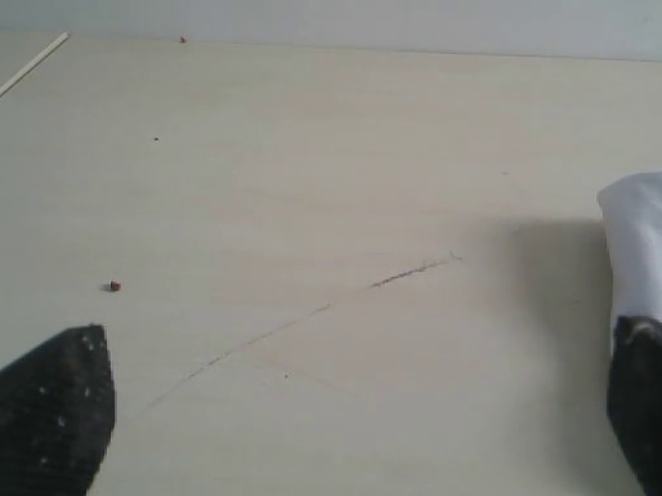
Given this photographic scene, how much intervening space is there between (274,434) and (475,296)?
0.141 metres

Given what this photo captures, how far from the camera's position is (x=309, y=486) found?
28.7cm

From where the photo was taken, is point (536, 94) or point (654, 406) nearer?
point (654, 406)

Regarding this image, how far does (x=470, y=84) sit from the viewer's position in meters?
0.587

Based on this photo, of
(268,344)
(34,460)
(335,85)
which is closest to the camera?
(34,460)

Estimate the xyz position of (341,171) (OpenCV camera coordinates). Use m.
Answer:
(0.008, -0.057, 0.474)

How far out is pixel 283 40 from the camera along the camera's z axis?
0.653 metres

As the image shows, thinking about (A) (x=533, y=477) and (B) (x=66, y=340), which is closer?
(B) (x=66, y=340)

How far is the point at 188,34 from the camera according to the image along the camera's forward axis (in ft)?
2.165

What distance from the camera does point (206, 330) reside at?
35.6cm

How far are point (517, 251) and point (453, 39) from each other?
0.314m

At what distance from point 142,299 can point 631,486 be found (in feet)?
0.878

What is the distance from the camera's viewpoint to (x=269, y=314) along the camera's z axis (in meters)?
0.364

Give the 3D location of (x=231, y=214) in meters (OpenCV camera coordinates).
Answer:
(-0.068, -0.023, 0.435)

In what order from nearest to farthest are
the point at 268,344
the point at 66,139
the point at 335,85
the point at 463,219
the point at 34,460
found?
the point at 34,460 → the point at 268,344 → the point at 463,219 → the point at 66,139 → the point at 335,85

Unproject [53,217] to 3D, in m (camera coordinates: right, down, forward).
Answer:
(-0.186, -0.021, 0.435)

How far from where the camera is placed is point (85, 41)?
66.5 cm

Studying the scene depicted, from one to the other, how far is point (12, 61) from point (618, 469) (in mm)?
620

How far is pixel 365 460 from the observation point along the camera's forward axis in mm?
296

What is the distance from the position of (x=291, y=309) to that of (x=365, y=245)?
0.071 meters

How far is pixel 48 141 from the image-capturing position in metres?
0.510

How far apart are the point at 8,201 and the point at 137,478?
247 millimetres

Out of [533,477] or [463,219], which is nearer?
[533,477]
